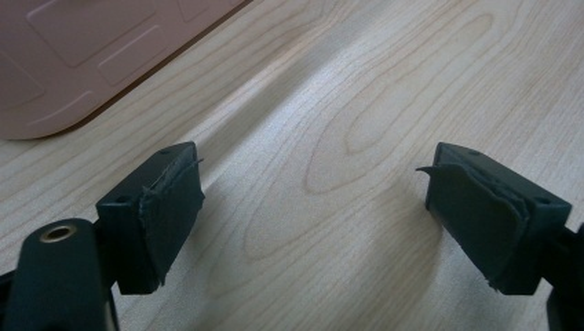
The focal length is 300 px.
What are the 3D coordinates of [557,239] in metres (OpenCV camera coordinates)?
(0.055, 0.015, 0.061)

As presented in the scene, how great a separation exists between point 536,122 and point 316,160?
0.290 feet

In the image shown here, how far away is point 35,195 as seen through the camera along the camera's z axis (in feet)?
0.342

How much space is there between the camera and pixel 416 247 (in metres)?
0.095

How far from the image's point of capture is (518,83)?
0.123 m

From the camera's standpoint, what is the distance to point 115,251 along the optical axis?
0.064 m

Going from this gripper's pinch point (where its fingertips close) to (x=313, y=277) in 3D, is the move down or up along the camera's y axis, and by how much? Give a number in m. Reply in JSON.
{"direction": "down", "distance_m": 0.028}

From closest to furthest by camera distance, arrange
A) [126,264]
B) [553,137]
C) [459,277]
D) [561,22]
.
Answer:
[126,264]
[459,277]
[553,137]
[561,22]

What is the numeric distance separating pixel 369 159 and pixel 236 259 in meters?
0.058

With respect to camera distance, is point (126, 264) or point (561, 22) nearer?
point (126, 264)

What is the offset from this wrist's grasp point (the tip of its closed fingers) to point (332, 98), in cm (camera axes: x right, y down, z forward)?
(0.6, -3.3, 0.7)

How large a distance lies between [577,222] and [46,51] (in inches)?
7.06

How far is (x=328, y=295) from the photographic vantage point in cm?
8.9

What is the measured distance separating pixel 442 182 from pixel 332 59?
0.071 meters

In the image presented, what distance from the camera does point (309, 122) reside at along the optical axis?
4.53 inches

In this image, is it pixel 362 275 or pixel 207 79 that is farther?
pixel 207 79

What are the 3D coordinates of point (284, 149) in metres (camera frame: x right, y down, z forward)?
(-0.002, -0.006, 0.110)

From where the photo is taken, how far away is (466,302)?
0.088 m

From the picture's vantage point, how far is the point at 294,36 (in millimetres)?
134

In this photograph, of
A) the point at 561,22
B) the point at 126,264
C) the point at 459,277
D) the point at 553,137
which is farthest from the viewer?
the point at 561,22

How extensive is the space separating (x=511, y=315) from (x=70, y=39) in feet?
0.519

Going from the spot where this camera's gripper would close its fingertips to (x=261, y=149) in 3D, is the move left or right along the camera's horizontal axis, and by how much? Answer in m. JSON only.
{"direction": "left", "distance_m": 0.022}

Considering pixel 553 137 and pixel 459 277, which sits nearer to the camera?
pixel 459 277

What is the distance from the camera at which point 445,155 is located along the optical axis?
0.280ft

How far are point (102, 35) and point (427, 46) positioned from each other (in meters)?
0.129

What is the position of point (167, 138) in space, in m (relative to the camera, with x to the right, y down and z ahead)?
(-0.047, -0.010, 0.113)

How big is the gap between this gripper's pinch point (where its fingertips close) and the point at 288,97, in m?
0.037
